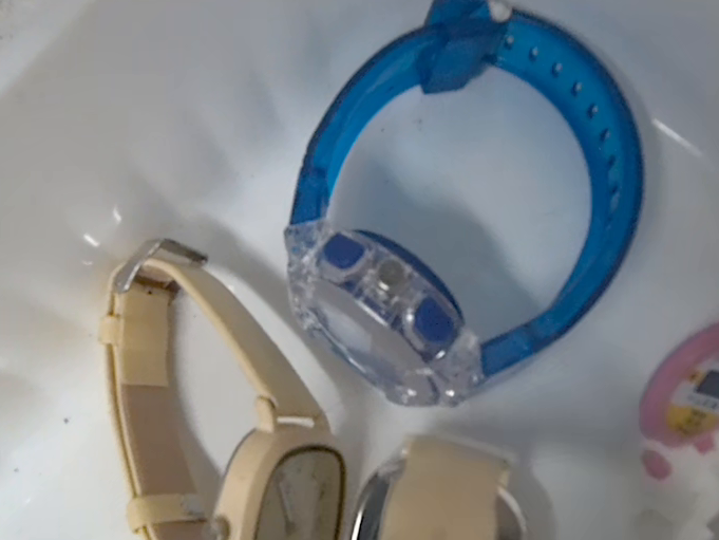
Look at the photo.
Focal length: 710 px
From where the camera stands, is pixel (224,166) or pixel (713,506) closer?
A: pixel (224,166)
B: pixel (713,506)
B
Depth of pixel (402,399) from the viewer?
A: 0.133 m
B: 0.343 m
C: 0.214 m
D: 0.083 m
A
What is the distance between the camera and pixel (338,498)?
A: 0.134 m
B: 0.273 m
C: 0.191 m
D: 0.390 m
A
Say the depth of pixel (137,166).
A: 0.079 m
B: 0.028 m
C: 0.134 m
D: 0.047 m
C
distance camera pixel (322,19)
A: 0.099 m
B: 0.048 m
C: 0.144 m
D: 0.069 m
C
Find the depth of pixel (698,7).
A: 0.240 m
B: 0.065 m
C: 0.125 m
C
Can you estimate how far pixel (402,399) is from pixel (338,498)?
0.021 m
